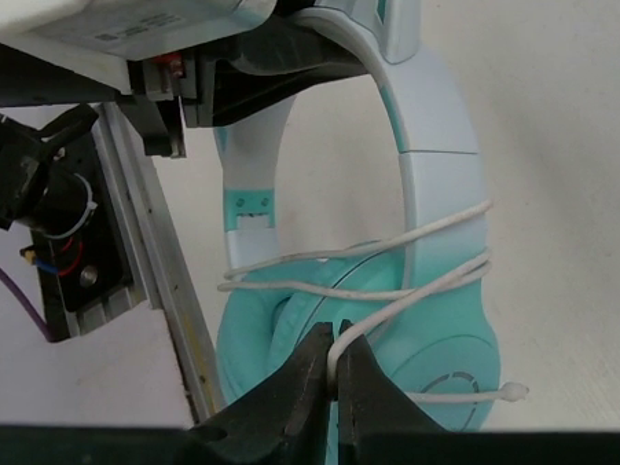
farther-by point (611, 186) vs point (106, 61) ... 22.7 cm
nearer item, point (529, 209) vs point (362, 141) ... point (529, 209)
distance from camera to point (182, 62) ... 15.1 cm
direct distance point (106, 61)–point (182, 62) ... 2.7 cm
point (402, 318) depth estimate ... 15.6 cm
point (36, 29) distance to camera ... 10.0 cm
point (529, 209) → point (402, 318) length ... 25.5 cm
